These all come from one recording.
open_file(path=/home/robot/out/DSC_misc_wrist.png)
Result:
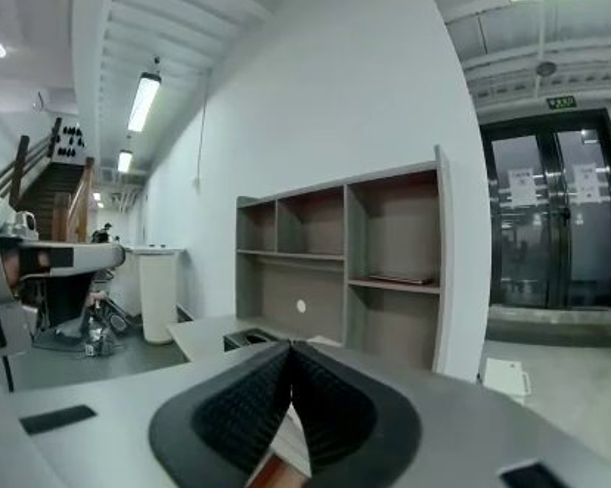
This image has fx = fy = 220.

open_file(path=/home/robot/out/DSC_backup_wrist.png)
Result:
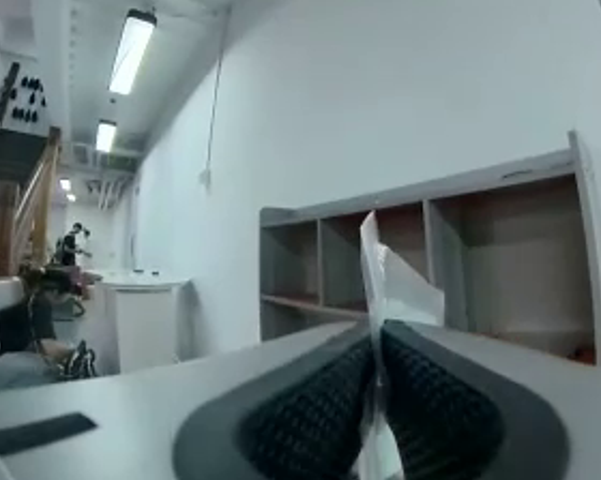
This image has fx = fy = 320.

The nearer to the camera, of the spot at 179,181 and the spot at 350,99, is the spot at 350,99.
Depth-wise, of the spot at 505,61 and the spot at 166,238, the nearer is the spot at 505,61.
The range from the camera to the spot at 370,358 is eleven centimetres.
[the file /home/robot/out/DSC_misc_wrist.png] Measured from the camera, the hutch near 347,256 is sixty-two centimetres away.
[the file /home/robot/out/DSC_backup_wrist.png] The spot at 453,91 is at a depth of fifty-nine centimetres.
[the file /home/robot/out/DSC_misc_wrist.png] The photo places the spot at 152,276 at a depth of one hundred fifty-two centimetres.
